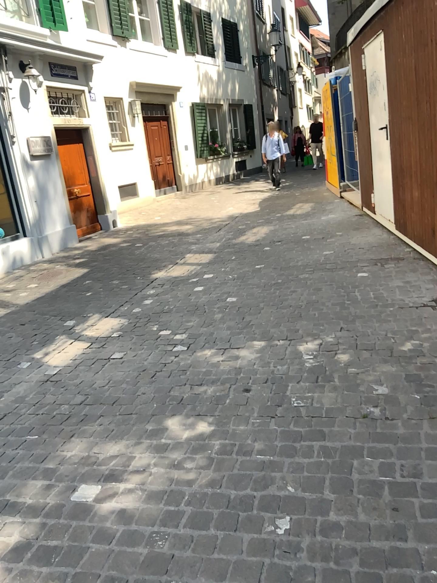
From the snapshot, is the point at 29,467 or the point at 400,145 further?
the point at 400,145

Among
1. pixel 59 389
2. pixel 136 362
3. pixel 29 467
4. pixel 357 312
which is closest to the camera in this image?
pixel 29 467

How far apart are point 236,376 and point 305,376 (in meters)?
0.41

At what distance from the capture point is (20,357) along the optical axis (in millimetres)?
3752

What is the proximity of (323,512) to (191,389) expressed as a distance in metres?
1.24

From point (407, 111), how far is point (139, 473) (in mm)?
3716

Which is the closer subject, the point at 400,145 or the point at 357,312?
the point at 357,312

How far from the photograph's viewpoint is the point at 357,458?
6.67 feet

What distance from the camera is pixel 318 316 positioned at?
3.65 meters

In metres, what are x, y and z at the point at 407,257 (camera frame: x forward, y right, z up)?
(4.81, 1.85, 0.32)

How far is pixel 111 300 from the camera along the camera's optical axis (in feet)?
16.1

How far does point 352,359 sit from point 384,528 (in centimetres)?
130

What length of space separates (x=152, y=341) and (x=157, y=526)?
6.41 feet

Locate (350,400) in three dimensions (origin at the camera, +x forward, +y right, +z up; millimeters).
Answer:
(2465, 662, -560)

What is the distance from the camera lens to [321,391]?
8.51ft

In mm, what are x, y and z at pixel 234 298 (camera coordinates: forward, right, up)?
(4402, 136, -77)

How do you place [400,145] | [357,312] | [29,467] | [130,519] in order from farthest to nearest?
1. [400,145]
2. [357,312]
3. [29,467]
4. [130,519]

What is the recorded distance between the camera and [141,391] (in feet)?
9.64

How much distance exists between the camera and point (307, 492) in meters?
1.88

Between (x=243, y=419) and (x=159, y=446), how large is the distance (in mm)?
439

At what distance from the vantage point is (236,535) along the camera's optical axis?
1.73 metres

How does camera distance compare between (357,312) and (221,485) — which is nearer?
(221,485)

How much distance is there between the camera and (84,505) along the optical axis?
6.61 ft
